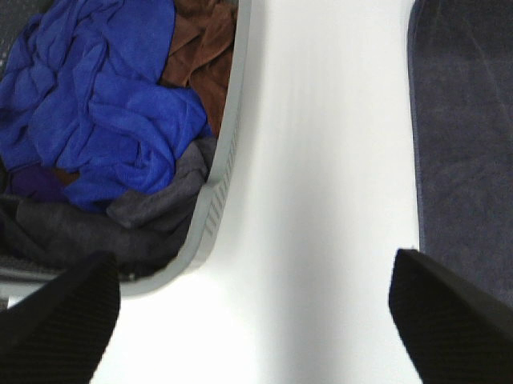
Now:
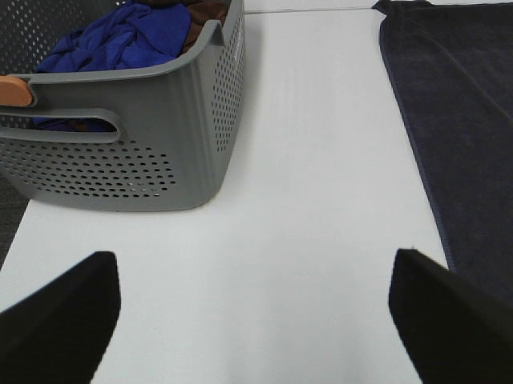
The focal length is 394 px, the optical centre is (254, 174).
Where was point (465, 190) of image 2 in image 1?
[460, 266]
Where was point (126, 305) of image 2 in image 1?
[127, 379]
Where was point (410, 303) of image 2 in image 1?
on the gripper
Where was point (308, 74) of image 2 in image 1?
[316, 85]
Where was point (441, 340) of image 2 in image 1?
on the gripper
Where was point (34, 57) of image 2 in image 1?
out of view
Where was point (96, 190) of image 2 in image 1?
hidden
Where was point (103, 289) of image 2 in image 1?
on the gripper
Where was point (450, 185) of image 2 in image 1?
[447, 259]
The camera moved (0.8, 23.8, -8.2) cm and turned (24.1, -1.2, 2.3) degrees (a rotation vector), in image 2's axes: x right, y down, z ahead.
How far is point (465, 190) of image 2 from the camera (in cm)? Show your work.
Match in image 1: (460, 266)
Lens distortion: small
Corrected for the turn = (460, 266) rotated by (-24.1, 1.2, -2.3) degrees = (526, 465)
Parallax in y = 465 - 190 = 275 px
Pixels from centre = 465 - 174 = 291 px
Depth = (focal length * move down - pixels from centre * move ahead) / parallax = (394 * 23.8 - 291 * (-8.2)) / 275 = (9377.2 - (-2386.2)) / 275 = 11763.4 / 275 = 42.8 cm
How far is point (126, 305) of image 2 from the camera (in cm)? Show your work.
Match in image 1: (127, 379)
Lens distortion: small
Corrected for the turn = (127, 379) rotated by (-24.1, 1.2, -2.3) degrees = (100, 676)
Parallax in y = 676 - 305 = 371 px
Pixels from centre = 676 - 174 = 502 px
Depth = (focal length * move down - pixels from centre * move ahead) / parallax = (394 * 23.8 - 502 * (-8.2)) / 371 = (9377.2 - (-4116.4)) / 371 = 13493.6 / 371 = 36.4 cm
